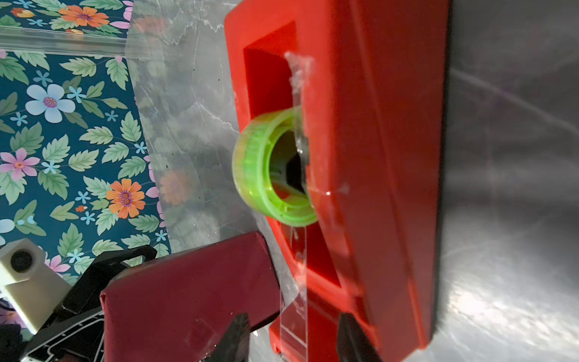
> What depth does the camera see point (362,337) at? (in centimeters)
7.3 cm.
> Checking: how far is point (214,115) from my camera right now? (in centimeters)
Roughly 28.6 cm.
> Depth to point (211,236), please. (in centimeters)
Around 38.8 cm.
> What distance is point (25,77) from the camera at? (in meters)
Somewhere near 0.592 m.
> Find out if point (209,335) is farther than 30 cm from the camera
No
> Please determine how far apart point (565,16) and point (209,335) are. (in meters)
They're about 0.252 m apart.
